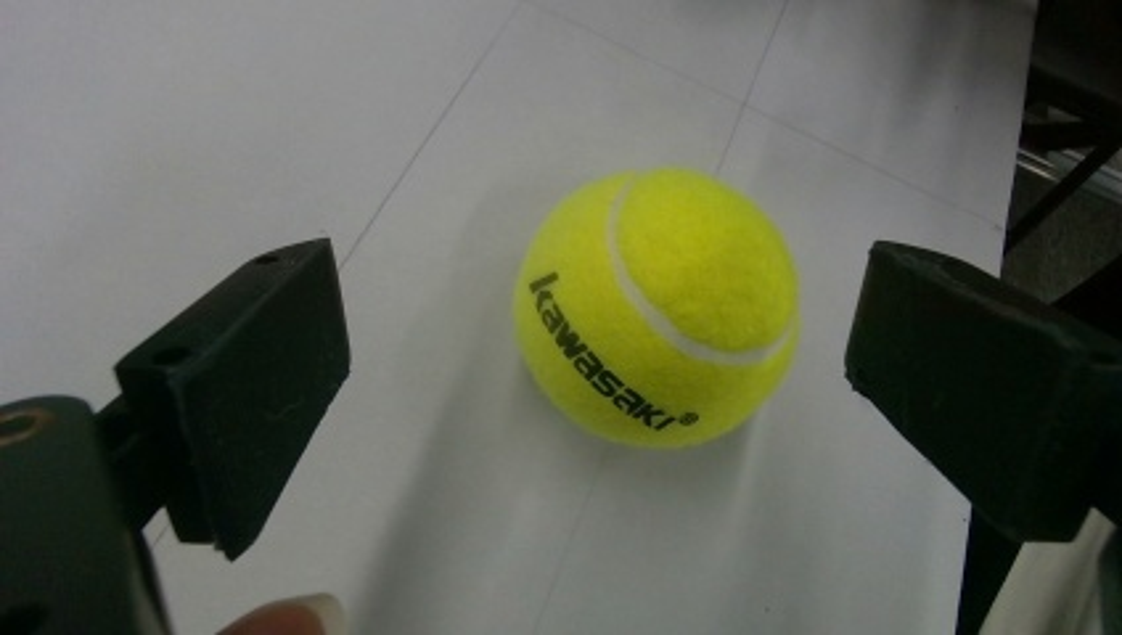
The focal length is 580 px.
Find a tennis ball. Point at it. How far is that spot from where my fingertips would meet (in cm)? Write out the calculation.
Where the fingertips would meet: pixel (586, 292), depth ≈ 10.8 cm
Tennis ball: pixel (657, 289), depth ≈ 11.2 cm
Forward = object depth − fingertip depth = 11.2 − 10.8 = 0.4 cm
Right of the fingertips ≈ 1.4 cm
Down from the fingertips ≈ -0.1 cm
Distance = √(forward² + right² + down²) = √(0.4² + 1.4² + (-0.1)²) = 1.5 cm
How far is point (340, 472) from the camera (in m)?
0.15
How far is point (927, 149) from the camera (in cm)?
22.7
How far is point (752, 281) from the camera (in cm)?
11.6
